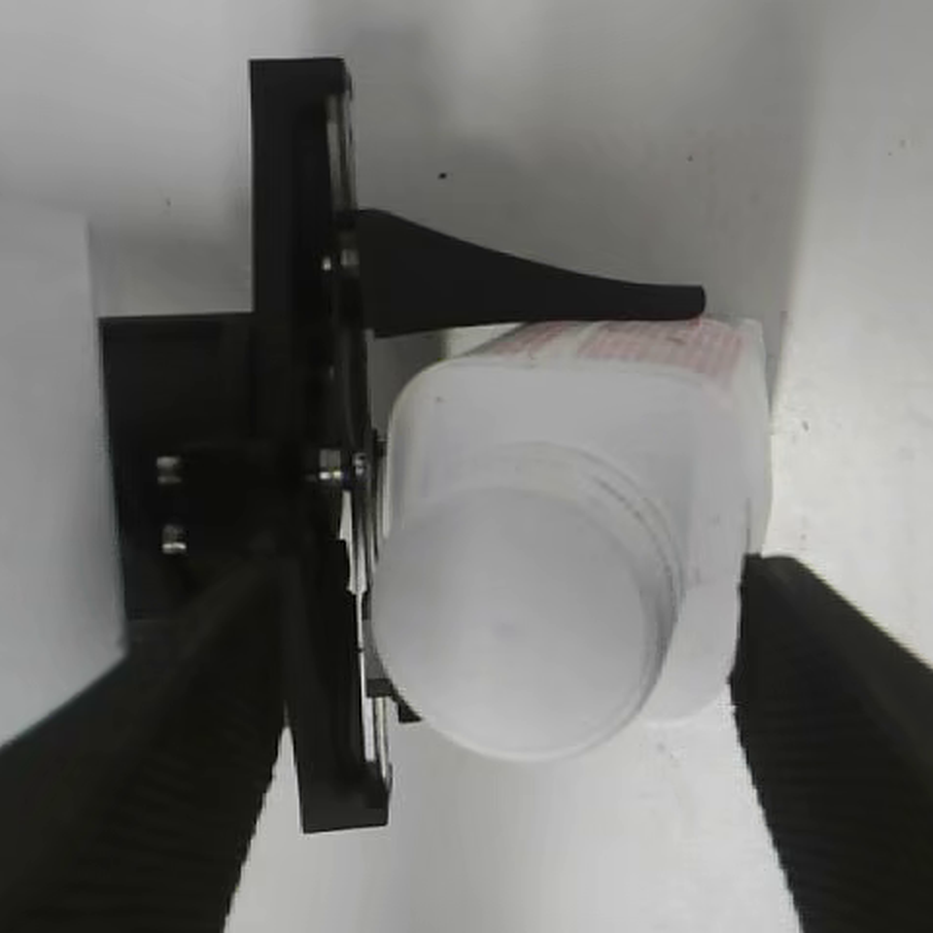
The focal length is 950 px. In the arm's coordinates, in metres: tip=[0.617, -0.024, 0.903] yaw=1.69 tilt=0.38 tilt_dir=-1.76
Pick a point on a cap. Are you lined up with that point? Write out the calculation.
Cap: pixel (518, 622)
Spot straight below the gripper: (511, 630)
Error right in the image ~ 0.005 m
Error up in the image ~ 0.006 m
Image right, in the arm's axes = (cos(yaw), sin(yaw)) = (cos(1.69), sin(1.69)) = (-0.119, 0.993)
Image up, in the arm's axes = (-sin(yaw), cos(yaw)) = (-0.993, -0.119)
Move = error right * image right + error up * image up = 0.005 * (-0.119, 0.993) + 0.006 * (-0.993, -0.119) = (-0.007, 0.004) m
Goal = tip + move = (0.617, -0.024) + (-0.007, 0.004) = (0.610, -0.020) m
Distance to move = sqrt((-0.007)**2 + 0.004**2) = 0.008 m
Lined up (within 0.02 m)? 0.008 < 0.02, so yes
